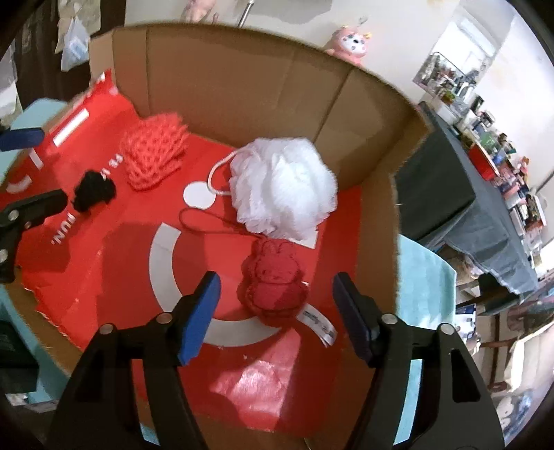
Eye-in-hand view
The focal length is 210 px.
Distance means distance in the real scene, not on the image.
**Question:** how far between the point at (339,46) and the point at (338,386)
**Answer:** roughly 1001 millimetres

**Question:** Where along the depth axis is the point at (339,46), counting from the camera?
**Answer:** Around 628 millimetres.

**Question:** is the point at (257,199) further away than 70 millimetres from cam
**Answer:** yes

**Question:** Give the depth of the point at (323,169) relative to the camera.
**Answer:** Maybe 163 millimetres.

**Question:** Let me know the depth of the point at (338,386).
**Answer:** The point at (338,386) sits about 106 millimetres away.

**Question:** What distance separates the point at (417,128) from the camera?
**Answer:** Roughly 133 millimetres.

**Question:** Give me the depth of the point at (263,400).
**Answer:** 118 millimetres from the camera.

